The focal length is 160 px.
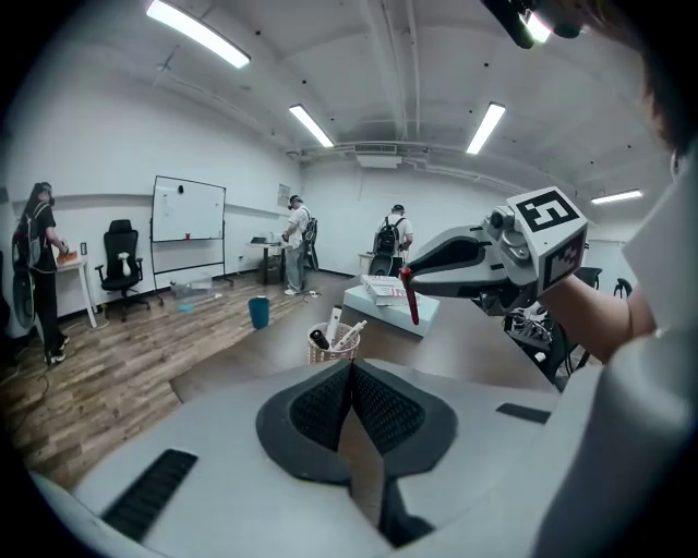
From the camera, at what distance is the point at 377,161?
10.543 ft

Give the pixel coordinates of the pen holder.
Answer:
(332, 342)

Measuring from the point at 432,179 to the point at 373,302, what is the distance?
4047mm

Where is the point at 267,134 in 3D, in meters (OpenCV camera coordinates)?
(-1.692, -2.954, 2.519)

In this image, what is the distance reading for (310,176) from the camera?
4165 millimetres

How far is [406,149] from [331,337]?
156.31 inches

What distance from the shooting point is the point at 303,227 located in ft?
8.491

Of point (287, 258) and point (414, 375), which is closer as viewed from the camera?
point (414, 375)

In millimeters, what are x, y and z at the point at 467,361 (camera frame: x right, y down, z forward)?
(310, 220, 357)

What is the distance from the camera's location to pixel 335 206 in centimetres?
410.0

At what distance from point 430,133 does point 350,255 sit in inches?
129.95

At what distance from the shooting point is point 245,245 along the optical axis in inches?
122.57

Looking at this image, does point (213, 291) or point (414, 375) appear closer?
point (414, 375)

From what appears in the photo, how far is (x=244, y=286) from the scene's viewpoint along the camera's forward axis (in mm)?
2693

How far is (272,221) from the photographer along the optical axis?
366.2 cm

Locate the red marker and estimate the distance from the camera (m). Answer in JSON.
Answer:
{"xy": [412, 300], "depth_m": 0.201}

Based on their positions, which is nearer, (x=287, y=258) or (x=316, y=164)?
(x=287, y=258)

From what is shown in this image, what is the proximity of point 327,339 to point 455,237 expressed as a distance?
0.825 ft

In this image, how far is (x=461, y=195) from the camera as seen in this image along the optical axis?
10.188ft
